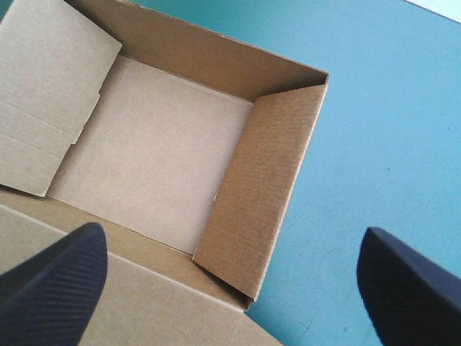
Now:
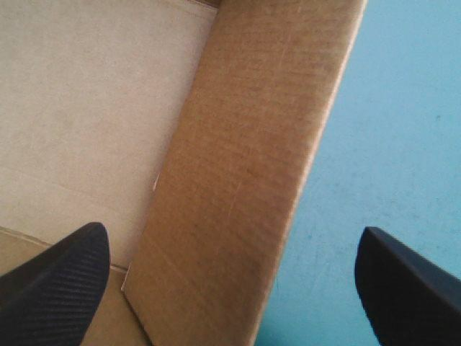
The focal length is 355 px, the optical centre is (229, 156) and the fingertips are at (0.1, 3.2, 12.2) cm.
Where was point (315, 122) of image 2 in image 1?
[302, 147]
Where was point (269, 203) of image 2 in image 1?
[281, 185]
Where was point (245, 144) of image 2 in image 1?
[269, 163]
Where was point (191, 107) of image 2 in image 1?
[238, 152]
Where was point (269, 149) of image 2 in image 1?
[281, 162]
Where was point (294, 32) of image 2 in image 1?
[293, 111]
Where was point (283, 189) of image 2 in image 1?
[288, 178]
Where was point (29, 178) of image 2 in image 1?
[137, 195]
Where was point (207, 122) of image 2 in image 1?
[248, 157]
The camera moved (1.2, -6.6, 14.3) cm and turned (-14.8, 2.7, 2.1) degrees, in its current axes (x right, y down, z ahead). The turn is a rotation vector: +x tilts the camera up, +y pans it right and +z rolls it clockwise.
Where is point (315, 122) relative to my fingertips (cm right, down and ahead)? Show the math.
In image 1: (302, 147)
Lens distortion: small
With the camera's turn undone = (302, 147) rotated by (14.8, -2.7, -2.1) degrees = (285, 51)
Disparity in y = 51 − 122 = -71 px
Pixels from centre = 51 − 156 = -105 px
Depth = (focal length × move down − pixels from centre × move ahead) ÷ disparity = (355 × (-6.6) − (-105) × 14.3) ÷ (-71) = (-2343 − (-1501.5)) ÷ (-71) = -841.5 ÷ (-71) = 11.9 cm
Right of the camera = (x − centre x) × depth ÷ focal length = (315 − 229) × 11.9 ÷ 355 = 2.9 cm
Down from the camera = (y − centre y) × depth ÷ focal length = (122 − 156) × 11.9 ÷ 355 = -1.1 cm
From the fingertips = (right, down, depth) − fingertips = (2.9, -1.1, 11.9) − (0.1, 3.2, 12.2) = (2.8, -4.3, -0.3) cm
Is that point where the fingertips would close? no
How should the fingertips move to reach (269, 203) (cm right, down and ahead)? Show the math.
In image 1: (281, 185)
Lens distortion: small
With the camera's turn undone = (281, 185) rotated by (14.8, -2.7, -2.1) degrees = (264, 91)
Disparity in y = 91 − 203 = -112 px
Pixels from centre = 91 − 156 = -65 px
Depth = (focal length × move down − pixels from centre × move ahead) ÷ disparity = (355 × (-6.6) − (-65) × 14.3) ÷ (-112) = (-2343 − (-929.5)) ÷ (-112) = -1413.5 ÷ (-112) = 12.6 cm
Right of the camera = (x − centre x) × depth ÷ focal length = (269 − 229) × 12.6 ÷ 355 = 1.4 cm
Down from the camera = (y − centre y) × depth ÷ focal length = (203 − 156) × 12.6 ÷ 355 = 1.7 cm
From the fingertips = (right, down, depth) − fingertips = (1.4, 1.7, 12.6) − (0.1, 3.2, 12.2) = (1.3, -1.5, 0.4) cm
Is that point where the fingertips would close? maybe
